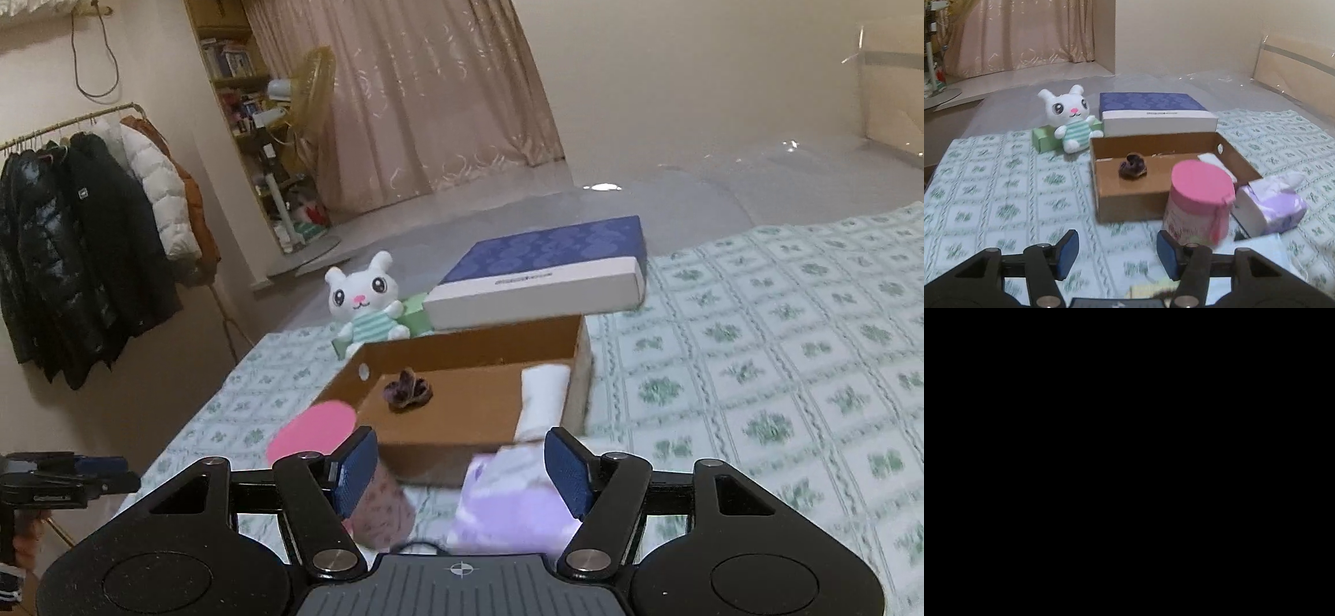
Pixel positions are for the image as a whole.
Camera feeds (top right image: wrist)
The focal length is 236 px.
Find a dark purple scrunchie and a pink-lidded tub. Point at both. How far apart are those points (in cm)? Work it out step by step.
Dark purple scrunchie: at (1132, 166), depth: about 50.3 cm
Pink-lidded tub: at (1200, 205), depth: about 27.9 cm
Offset across the image: about 9.1 cm
Depth offset = 50.3 - 27.9 = 22.4 cm
Total distance = sqrt(offset across the image^2 + depth offset^2) = sqrt(9.1^2 + 22.4^2) = 24.2 cm
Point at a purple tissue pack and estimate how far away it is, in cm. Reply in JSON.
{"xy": [1272, 204], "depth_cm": 35.2}
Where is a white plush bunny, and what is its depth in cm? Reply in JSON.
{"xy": [1069, 121], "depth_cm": 56.3}
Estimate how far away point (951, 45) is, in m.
1.418
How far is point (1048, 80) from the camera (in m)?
1.347
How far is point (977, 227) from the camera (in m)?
0.376
